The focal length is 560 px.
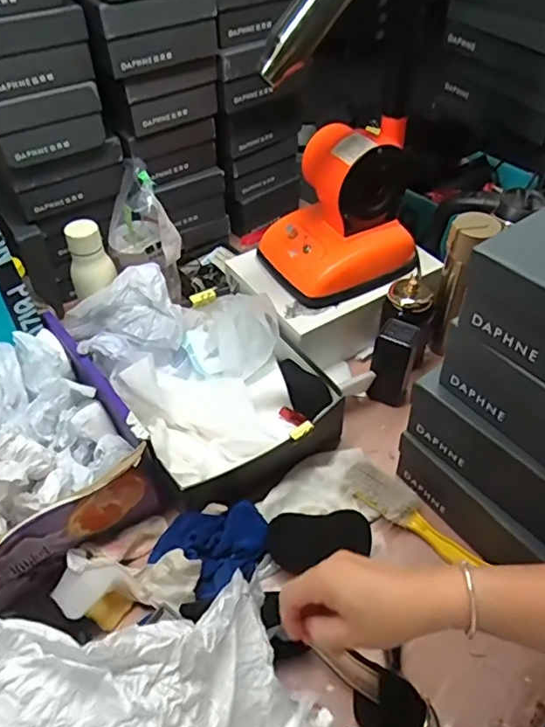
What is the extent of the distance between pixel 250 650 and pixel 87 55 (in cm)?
78.0

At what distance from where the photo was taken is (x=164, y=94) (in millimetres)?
873

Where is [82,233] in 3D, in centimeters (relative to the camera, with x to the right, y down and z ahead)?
(-27.1, -18.5, 80.9)

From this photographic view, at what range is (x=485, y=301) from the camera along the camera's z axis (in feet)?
1.728

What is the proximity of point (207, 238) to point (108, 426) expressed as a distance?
49.1cm

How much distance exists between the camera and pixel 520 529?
0.618 meters

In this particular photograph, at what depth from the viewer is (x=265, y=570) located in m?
0.703

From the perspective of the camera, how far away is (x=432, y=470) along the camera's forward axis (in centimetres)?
70.8

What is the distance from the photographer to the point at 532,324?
1.631 ft

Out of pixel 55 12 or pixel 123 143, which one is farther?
pixel 123 143

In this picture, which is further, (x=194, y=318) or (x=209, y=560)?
(x=194, y=318)

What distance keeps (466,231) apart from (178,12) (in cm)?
51.3

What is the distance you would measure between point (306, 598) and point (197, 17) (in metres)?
0.798

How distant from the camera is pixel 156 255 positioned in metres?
0.874

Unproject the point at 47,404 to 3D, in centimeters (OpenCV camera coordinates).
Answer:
(-27.9, 5.0, 70.4)

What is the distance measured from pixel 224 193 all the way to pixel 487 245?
640 mm

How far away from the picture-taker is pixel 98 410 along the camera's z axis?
0.708 metres

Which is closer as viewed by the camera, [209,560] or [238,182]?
[209,560]

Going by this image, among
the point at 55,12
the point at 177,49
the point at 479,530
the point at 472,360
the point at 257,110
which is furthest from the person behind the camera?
the point at 257,110

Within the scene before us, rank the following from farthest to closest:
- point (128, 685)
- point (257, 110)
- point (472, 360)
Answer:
point (257, 110), point (472, 360), point (128, 685)

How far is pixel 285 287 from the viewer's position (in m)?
0.878

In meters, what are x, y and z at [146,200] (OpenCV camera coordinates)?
(-0.182, -0.235, 0.820)

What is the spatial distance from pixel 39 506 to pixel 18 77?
1.863 ft
